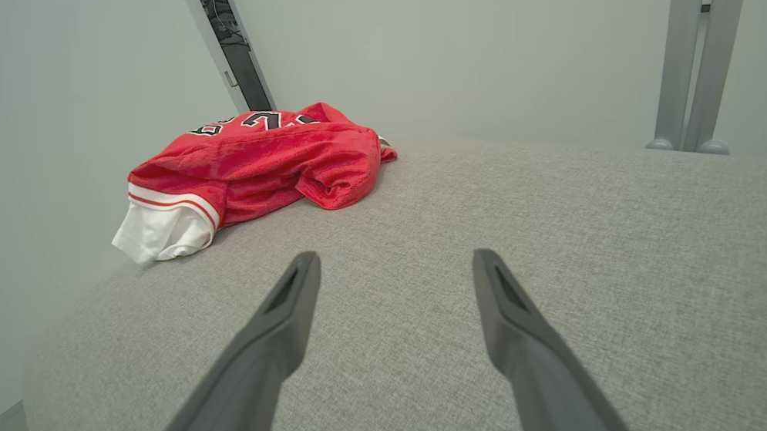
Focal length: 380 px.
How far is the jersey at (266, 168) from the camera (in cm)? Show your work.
True span ≈ 27.2 cm
Endpoints: (126, 212), (377, 134)
Span in pixels = √((377 − 126)² + (212 − 134)²) = 263 px
Depth = focal length × true span ÷ span in pixels = 380 × 27.2 ÷ 263 = 39.3 cm
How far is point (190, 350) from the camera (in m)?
0.277
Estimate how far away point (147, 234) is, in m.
0.390
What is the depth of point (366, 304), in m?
0.255
